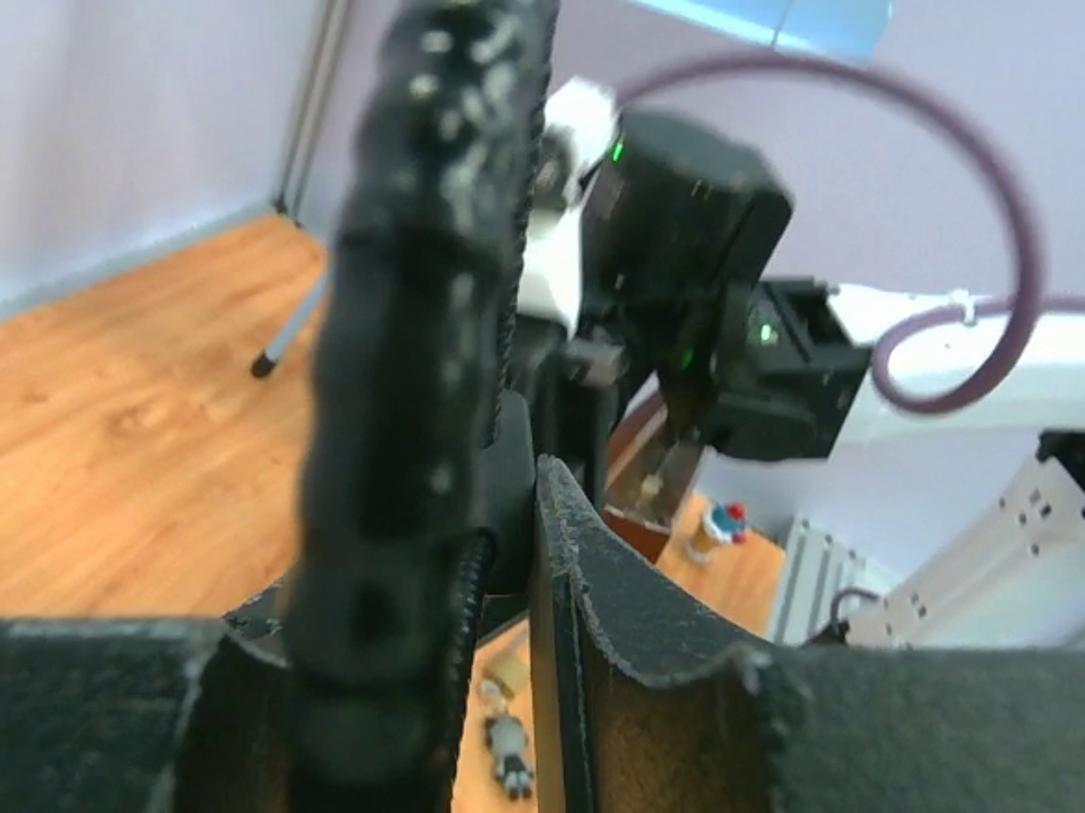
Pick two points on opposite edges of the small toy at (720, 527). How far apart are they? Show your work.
True size: about 6.8 cm
Opposite edges: (686, 547), (745, 513)
Size in pixels = sqrt((745 - 686)^2 + (547 - 513)^2) = 68 px
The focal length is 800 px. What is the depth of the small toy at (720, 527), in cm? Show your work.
Distance from the camera = focal length * true size / size in pixels = 800 * 6.8 / 68 = 80.0 cm
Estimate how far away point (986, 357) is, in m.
0.347
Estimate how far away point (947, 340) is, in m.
0.349
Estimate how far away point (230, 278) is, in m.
0.847
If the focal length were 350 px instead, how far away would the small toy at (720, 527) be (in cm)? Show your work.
Distance from the camera = focal length * true size / size in pixels = 350 * 6.8 / 68 = 35.0 cm
